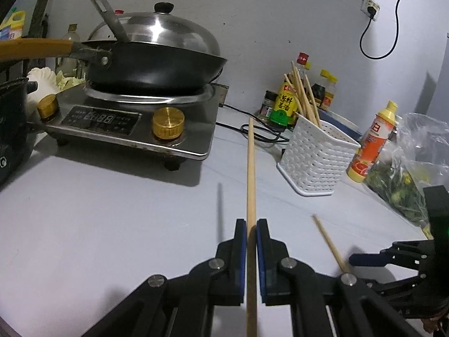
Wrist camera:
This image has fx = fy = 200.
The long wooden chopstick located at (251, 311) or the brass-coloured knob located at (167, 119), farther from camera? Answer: the brass-coloured knob
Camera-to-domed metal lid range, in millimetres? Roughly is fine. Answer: 216mm
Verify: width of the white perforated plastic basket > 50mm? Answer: yes
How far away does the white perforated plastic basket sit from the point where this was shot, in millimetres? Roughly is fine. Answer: 296mm
